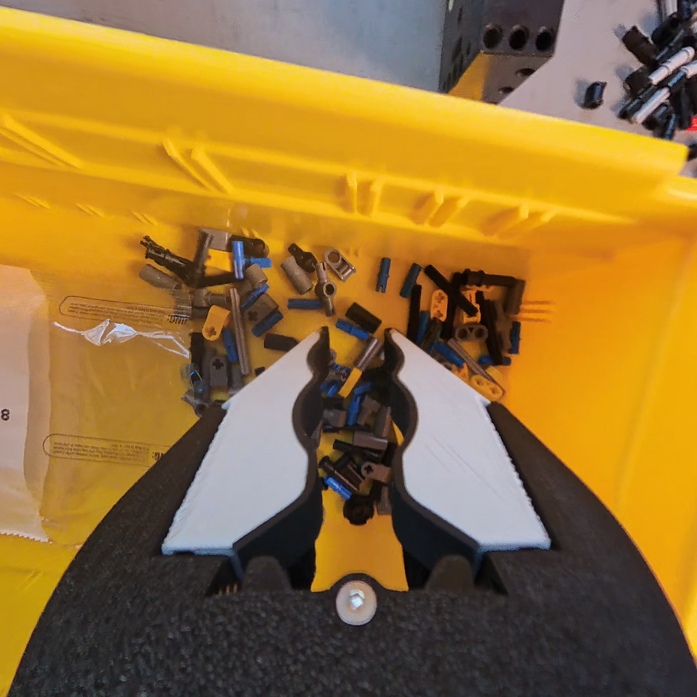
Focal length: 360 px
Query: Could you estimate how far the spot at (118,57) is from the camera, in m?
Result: ~0.071 m.
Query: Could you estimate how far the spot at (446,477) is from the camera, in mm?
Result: ~73 mm.
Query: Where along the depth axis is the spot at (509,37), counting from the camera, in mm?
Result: ~114 mm.
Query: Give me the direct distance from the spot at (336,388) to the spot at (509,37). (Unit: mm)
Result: ~139 mm.
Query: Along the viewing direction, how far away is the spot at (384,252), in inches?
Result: ~6.3 in.
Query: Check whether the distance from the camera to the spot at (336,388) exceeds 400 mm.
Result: No.
